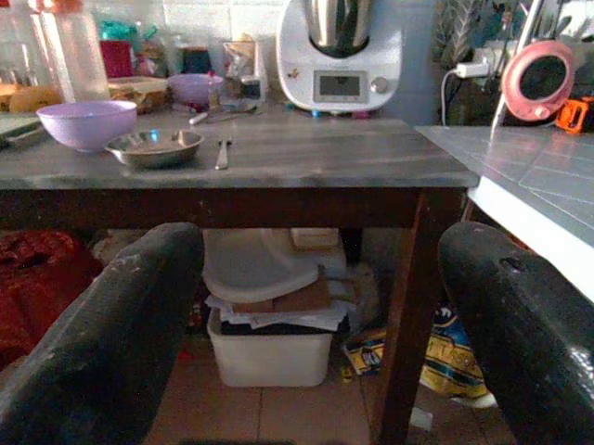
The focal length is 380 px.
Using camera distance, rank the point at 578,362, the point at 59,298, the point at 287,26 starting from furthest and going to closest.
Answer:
the point at 287,26 → the point at 59,298 → the point at 578,362

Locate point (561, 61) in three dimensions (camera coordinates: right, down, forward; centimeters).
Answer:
(50.7, -31.1, 72.7)

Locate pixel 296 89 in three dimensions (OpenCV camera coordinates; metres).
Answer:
(-0.008, -0.298, 0.847)

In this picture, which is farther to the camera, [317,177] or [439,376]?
[439,376]

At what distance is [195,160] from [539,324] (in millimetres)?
547

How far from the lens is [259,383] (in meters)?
1.047

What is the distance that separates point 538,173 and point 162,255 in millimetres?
575

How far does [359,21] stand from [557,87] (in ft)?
1.414

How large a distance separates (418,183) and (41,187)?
50.3cm

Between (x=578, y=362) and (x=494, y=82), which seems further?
(x=494, y=82)

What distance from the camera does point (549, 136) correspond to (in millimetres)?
736

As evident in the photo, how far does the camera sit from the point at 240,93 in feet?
3.311

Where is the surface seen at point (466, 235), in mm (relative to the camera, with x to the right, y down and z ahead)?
(40, 3, 91)

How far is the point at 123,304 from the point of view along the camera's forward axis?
63 mm

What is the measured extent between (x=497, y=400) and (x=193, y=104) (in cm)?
95.9

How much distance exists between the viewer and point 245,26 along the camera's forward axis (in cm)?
104.7

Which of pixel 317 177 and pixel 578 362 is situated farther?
pixel 317 177

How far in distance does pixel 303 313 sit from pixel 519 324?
895 mm

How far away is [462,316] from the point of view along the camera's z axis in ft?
0.286

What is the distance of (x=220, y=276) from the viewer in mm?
1003

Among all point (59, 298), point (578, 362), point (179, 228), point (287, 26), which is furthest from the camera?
point (287, 26)

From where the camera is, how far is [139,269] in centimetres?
7.0

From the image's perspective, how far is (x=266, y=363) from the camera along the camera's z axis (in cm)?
99.7
